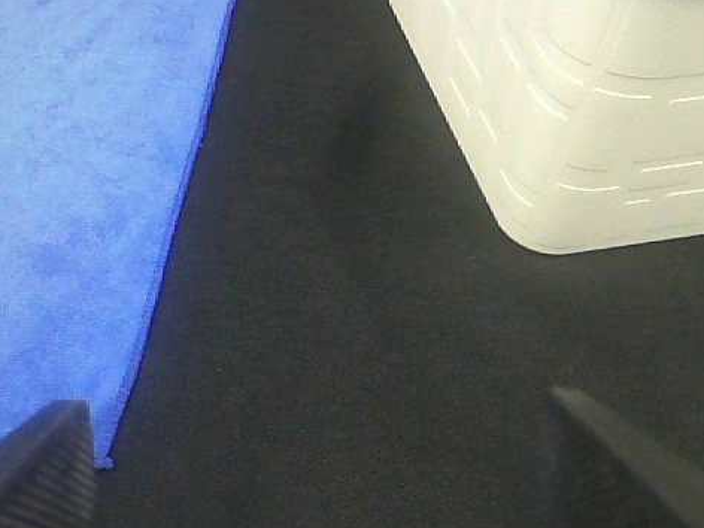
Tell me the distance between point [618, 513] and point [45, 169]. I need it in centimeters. 45.7 cm.
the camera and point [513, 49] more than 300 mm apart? Yep.
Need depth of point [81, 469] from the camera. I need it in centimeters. 11.1 cm.
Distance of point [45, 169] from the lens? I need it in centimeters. 47.8 cm.
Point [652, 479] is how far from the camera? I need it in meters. 0.090 m.
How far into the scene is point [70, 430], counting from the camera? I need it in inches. 4.2 in.
